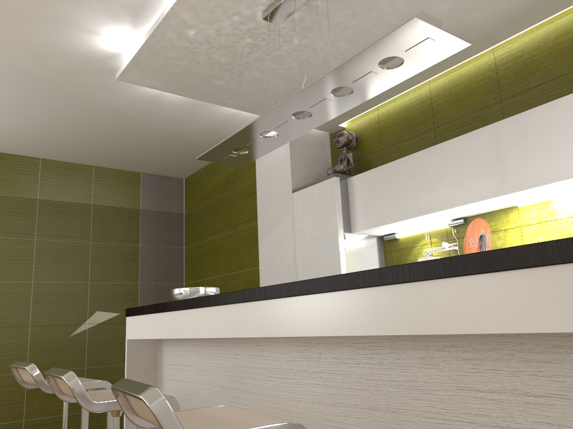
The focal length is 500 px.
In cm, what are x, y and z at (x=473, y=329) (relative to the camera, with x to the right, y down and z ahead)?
(46, 28, 121)

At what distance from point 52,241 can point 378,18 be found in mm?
3815

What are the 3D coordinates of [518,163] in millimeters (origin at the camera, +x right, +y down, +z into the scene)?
(1269, -277, 2715)

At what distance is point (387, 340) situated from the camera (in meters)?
1.69

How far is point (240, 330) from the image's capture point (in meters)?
2.08

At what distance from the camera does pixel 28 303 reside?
4.71m

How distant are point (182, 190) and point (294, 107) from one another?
379 centimetres

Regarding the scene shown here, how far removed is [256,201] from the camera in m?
4.60

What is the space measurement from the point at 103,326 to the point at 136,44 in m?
3.08

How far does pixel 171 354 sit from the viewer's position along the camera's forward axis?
10.2ft

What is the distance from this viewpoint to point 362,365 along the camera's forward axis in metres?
1.78

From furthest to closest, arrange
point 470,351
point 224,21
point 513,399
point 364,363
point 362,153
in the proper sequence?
point 362,153, point 224,21, point 364,363, point 470,351, point 513,399

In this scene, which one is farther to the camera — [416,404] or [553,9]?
[553,9]

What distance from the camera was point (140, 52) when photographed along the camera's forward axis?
3.06m

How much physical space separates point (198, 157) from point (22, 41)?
1310mm

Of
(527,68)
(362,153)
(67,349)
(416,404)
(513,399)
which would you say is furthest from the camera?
(67,349)

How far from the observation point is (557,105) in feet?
8.45

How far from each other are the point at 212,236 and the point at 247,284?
2.85 feet

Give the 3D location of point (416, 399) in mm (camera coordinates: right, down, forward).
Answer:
(413, 589, 1575)

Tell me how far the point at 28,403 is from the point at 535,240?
4.45m

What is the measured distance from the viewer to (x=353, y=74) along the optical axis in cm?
206

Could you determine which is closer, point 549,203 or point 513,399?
point 513,399

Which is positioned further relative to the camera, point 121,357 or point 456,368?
point 121,357
